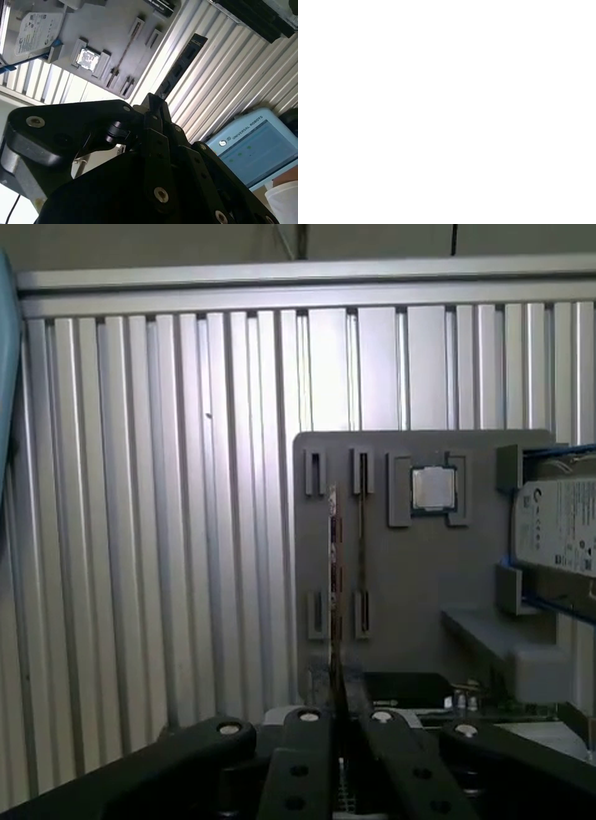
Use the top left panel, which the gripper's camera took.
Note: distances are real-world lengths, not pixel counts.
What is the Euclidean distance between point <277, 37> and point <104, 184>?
0.257m
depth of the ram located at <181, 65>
0.138m
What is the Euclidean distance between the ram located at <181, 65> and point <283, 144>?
0.441m
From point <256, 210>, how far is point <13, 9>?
0.272m
